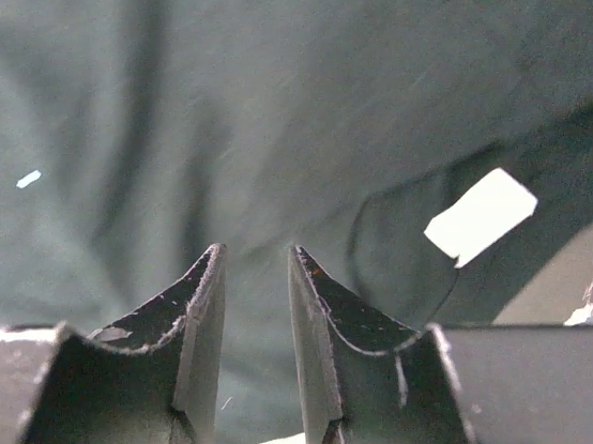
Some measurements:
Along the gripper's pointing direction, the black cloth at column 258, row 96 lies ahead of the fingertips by 0.06 m.
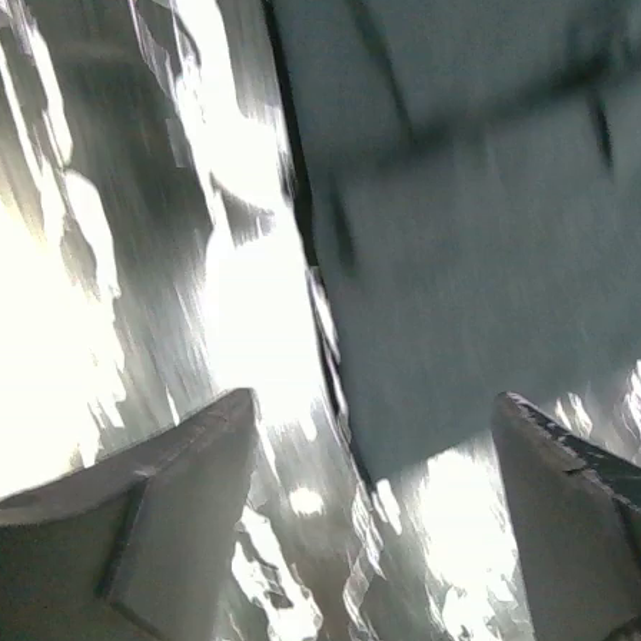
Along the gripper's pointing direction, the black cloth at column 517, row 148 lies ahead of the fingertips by 0.15 m.
